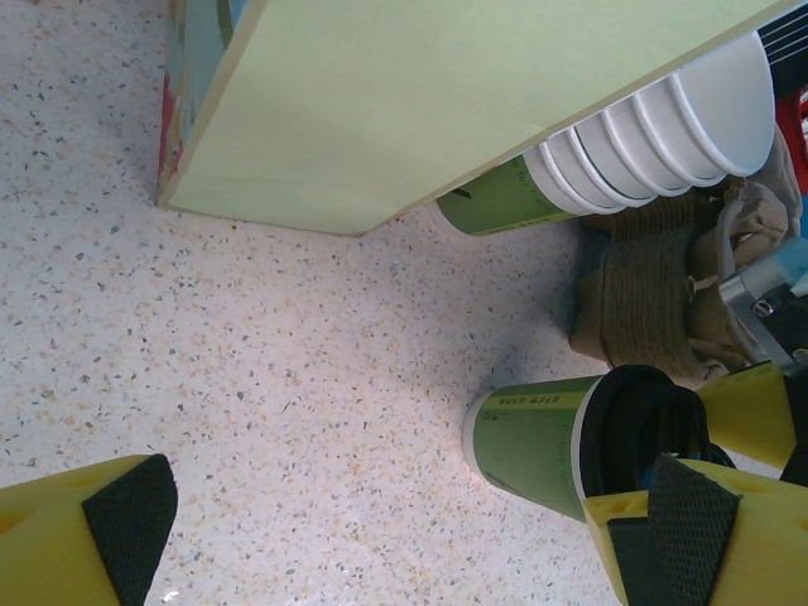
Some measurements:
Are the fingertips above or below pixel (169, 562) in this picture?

Above.

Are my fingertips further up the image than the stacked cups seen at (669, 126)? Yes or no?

No.

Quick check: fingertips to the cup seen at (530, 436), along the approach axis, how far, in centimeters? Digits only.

13.4

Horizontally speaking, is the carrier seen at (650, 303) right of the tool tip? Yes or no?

Yes.

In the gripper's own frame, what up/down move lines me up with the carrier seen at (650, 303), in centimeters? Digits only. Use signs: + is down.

6.9

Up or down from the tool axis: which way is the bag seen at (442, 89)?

up

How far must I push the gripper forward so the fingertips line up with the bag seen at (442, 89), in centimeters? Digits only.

8.1

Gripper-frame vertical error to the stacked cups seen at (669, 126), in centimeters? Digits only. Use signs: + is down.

-4.8

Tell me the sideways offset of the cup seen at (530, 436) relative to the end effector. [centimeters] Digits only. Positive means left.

-6.4

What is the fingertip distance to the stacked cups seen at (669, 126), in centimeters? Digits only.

17.0

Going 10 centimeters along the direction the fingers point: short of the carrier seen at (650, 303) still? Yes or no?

Yes.

